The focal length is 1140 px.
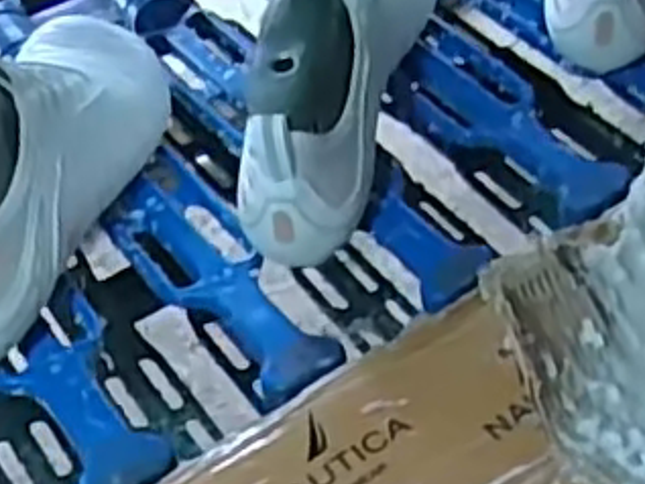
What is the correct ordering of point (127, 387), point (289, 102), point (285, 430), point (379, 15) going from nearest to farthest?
point (285, 430)
point (289, 102)
point (379, 15)
point (127, 387)

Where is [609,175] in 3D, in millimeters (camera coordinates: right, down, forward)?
(151, -35, 595)

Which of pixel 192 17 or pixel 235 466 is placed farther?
pixel 192 17

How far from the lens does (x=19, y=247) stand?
1.791 ft

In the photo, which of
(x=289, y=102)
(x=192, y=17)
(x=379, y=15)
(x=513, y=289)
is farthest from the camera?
(x=192, y=17)

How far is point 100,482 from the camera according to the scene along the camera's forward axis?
0.499 metres

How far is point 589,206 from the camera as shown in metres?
0.590

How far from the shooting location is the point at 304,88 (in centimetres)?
55.3

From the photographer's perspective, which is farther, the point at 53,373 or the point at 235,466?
the point at 53,373

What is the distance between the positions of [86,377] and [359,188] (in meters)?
0.168

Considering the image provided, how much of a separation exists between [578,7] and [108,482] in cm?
36.3

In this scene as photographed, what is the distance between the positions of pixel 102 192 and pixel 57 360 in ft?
0.337

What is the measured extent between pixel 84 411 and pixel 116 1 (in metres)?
0.366

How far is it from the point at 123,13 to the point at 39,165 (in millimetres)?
256

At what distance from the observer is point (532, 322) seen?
1.397 ft

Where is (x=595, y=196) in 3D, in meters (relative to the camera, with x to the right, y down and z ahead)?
(0.143, -0.024, 0.593)

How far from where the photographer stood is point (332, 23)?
58.6 cm

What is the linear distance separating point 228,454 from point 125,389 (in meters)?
0.457

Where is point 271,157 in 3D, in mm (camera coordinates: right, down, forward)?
(-24, -40, 542)

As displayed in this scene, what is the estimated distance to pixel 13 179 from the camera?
551mm

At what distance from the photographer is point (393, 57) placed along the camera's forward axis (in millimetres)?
635

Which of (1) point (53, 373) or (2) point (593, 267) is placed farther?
(1) point (53, 373)

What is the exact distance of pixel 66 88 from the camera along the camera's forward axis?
2.006 ft
